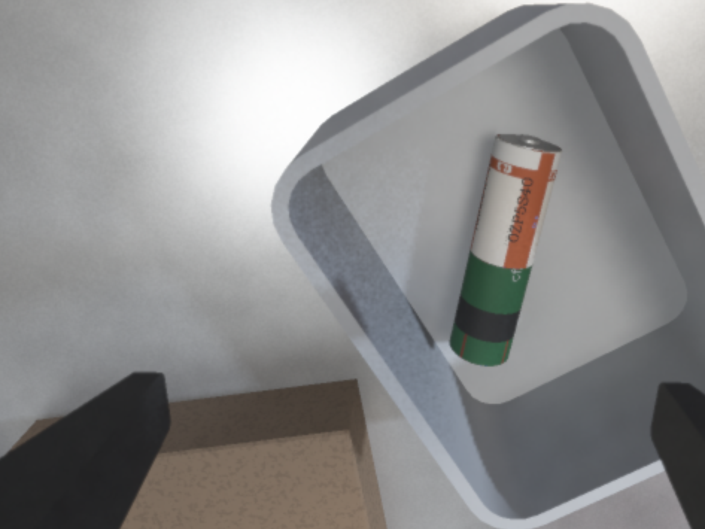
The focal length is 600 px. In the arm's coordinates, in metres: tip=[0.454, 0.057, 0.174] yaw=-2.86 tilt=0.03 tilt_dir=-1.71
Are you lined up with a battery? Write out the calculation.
Battery: pixel (504, 248)
Spot straight below the gripper: (412, 220)
Offset right in the picture: about 0.025 m
Offset up in the picture: about -0.001 m
Picture right, in the arm's axes = (cos(yaw), sin(yaw)) = (cos(-2.86), sin(-2.86)) = (-0.961, -0.278)
Picture up, in the arm's axes = (-sin(yaw), cos(yaw)) = (0.278, -0.961)
Move = offset right * picture right + offset up * picture up = 0.025 * (-0.961, -0.278) + (-0.001) * (0.278, -0.961) = (-0.024, -0.006) m
Target = tip + move = (0.454, 0.057) + (-0.024, -0.006) = (0.430, 0.051) m
Distance to move = sqrt((-0.024)^2 + (-0.006)^2) = 0.025 m
Lined up (within 0.02 m)? 0.025 >= 0.02, so no
